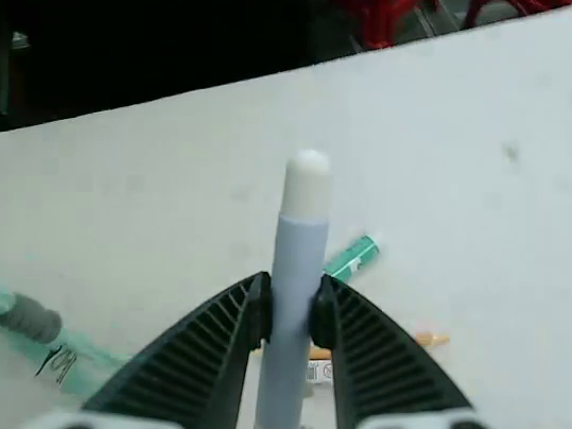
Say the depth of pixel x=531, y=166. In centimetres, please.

The camera is 45.2 centimetres from pixel x=531, y=166.

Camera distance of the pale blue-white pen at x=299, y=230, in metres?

That's 0.130 metres.

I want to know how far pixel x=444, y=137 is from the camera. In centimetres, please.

Maybe 47.9 centimetres.

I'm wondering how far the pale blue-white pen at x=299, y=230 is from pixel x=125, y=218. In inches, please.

Roughly 14.9 inches in a straight line.

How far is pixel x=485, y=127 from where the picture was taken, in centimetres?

47.9 centimetres from the camera.

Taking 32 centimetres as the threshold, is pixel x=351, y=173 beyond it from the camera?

Yes.

